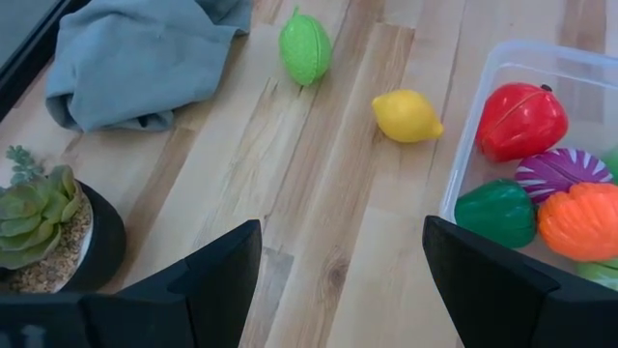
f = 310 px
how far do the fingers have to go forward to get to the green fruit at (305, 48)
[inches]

About 8.1 in along the axis.

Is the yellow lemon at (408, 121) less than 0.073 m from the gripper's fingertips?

No.

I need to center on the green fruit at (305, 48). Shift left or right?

My answer: left.

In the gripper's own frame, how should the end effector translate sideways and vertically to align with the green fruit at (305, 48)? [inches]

The in-plane displacement from the gripper axis to the green fruit at (305, 48) amounts to 0.7 in to the left and 2.7 in up.

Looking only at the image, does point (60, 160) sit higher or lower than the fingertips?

In the image, point (60, 160) appears higher than the fingertips.

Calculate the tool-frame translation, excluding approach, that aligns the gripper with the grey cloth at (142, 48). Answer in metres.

The in-plane displacement from the gripper axis to the grey cloth at (142, 48) amounts to 0.170 m to the left and 0.069 m up.

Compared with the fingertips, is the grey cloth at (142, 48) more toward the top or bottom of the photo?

The grey cloth at (142, 48) is nearer the top of the photo than the fingertips.

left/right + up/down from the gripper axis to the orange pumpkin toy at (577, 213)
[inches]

You'd move 5.8 in to the right and 1.1 in down.

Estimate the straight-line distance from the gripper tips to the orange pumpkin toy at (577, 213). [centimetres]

Roughly 16.6 cm.

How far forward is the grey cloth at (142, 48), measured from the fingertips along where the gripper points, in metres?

Roughly 0.216 m.

